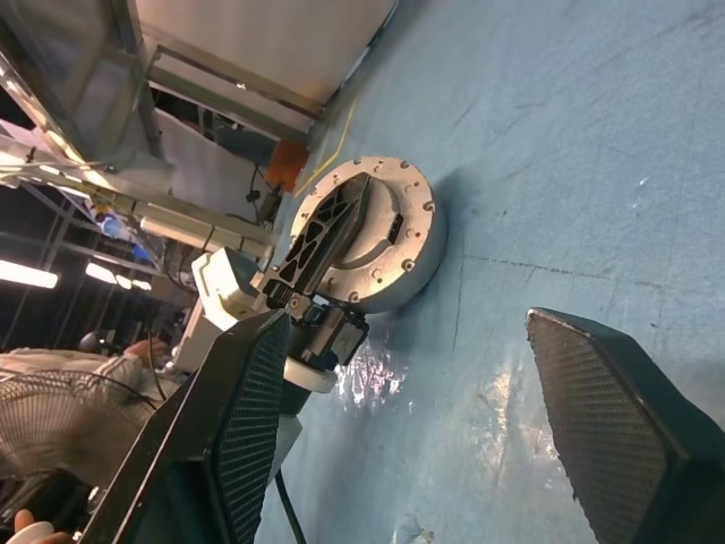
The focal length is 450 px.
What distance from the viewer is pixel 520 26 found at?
0.26 m

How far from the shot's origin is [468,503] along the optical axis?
164 millimetres

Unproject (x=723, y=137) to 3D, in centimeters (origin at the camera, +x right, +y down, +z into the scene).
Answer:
(10.3, -3.8, 12.4)

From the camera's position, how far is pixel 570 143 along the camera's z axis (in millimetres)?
182

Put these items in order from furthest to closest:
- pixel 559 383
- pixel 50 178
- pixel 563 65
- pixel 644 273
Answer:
pixel 50 178, pixel 563 65, pixel 644 273, pixel 559 383

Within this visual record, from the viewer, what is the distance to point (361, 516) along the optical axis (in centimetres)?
23.0

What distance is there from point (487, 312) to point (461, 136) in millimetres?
137

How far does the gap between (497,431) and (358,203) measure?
141 mm

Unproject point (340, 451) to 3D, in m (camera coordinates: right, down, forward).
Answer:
(-0.011, 0.114, 0.284)

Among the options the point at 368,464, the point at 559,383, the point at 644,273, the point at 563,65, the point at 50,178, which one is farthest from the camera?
the point at 50,178

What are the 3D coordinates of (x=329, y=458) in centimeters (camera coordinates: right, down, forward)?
(-1.9, 12.3, 29.5)

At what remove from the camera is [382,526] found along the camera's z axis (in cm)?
21.0

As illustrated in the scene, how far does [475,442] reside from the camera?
0.17 meters

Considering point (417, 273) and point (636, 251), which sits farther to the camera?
point (417, 273)

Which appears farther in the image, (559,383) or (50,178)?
(50,178)

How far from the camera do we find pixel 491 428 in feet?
0.55

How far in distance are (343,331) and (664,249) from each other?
0.17 m

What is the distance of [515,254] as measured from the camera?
190 mm

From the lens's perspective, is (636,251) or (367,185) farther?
(367,185)

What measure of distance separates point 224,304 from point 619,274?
216 mm

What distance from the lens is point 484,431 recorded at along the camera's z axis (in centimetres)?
17.0

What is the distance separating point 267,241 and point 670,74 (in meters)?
0.87

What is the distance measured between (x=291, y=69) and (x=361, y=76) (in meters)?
0.22
